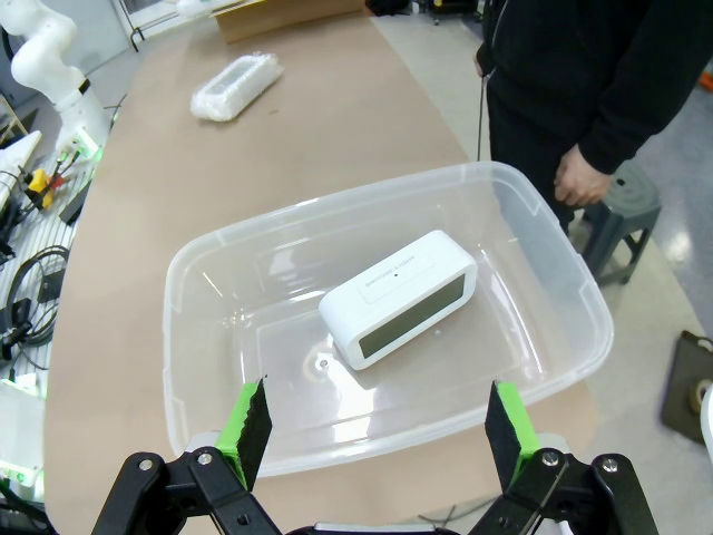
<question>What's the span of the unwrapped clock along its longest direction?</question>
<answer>13.2 cm</answer>
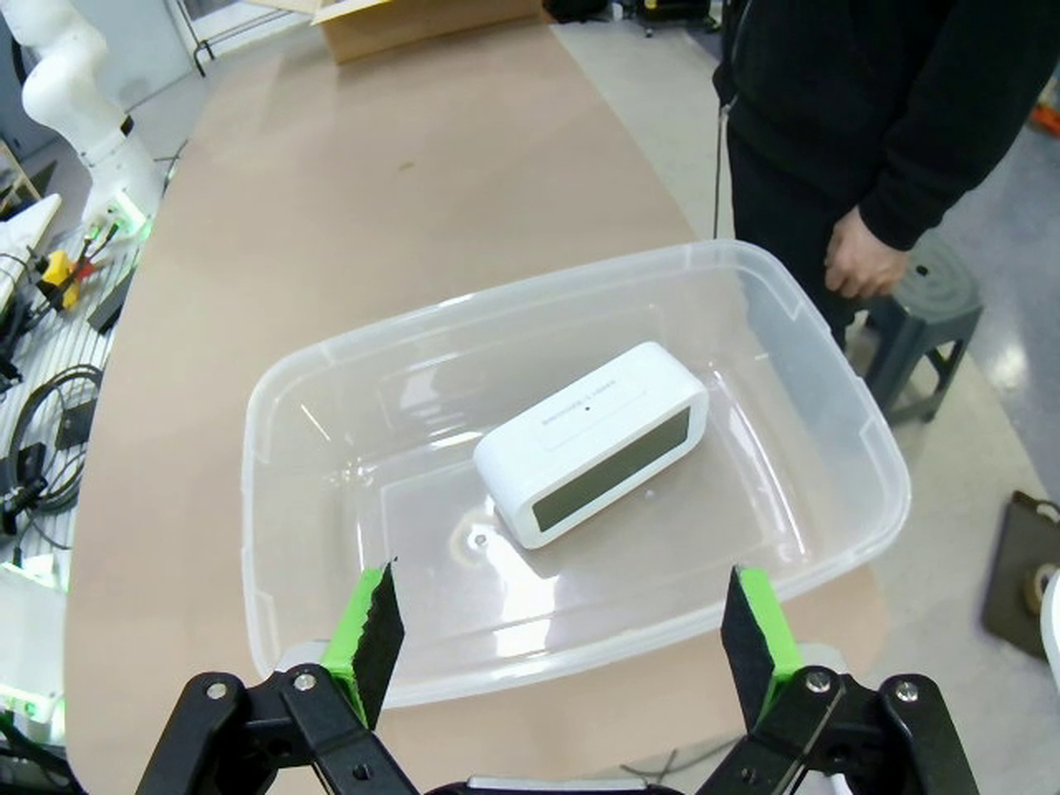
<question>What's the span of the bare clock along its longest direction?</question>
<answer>13.3 cm</answer>
